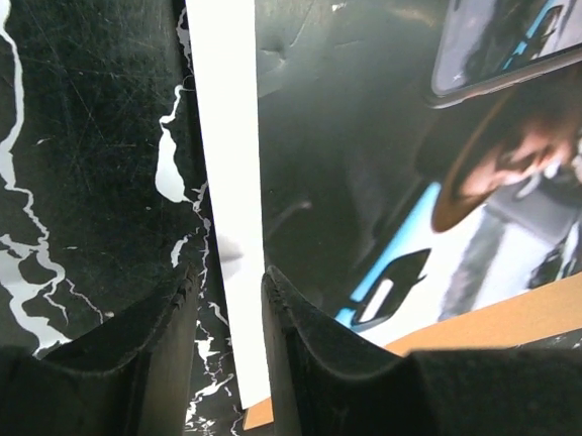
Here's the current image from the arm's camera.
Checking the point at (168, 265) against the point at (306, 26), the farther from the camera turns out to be the point at (168, 265).
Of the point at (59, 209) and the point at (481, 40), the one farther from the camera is the point at (481, 40).
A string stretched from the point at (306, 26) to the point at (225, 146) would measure 4.0 centimeters.
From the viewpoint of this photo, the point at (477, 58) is 14.7 centimeters away.
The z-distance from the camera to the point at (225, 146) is 12.9 centimeters.
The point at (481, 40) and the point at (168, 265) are 12.6 centimeters apart.
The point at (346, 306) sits 21.2 centimeters from the camera.
